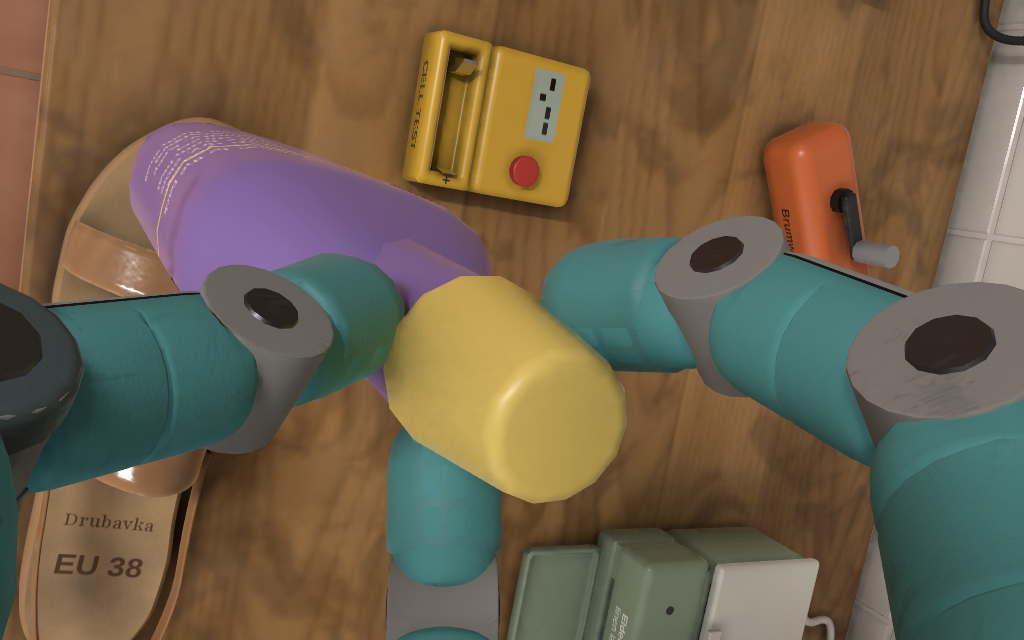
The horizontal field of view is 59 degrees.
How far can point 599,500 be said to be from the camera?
0.576 metres

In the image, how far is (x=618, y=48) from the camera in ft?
1.681

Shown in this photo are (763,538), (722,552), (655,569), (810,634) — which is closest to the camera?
(655,569)

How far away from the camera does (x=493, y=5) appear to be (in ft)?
1.546

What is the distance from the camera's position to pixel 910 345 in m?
0.097

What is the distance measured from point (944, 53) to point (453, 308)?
616 mm

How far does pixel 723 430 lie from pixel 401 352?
49.9 centimetres

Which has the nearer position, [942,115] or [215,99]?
[215,99]

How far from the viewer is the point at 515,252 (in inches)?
20.02

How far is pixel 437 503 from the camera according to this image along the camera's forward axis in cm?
16.1

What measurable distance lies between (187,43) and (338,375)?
1.055ft

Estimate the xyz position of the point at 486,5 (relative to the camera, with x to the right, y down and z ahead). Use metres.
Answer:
(-0.013, -0.164, 0.470)

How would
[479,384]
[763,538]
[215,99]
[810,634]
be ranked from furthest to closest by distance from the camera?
[810,634]
[763,538]
[215,99]
[479,384]

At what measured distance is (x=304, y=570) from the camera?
19.21 inches

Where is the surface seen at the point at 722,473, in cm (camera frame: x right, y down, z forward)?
(14.6, 10.6, 62.3)

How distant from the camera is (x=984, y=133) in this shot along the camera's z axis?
26.23 inches

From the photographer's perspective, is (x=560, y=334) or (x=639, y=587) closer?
(x=560, y=334)

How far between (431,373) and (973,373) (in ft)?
0.252

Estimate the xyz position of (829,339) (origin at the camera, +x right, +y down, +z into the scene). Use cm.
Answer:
(3.8, 0.2, 10.6)

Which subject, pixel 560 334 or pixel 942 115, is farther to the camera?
pixel 942 115

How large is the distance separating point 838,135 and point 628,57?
0.474ft

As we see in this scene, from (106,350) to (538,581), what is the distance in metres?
0.490

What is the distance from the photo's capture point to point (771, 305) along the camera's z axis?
11.6 cm
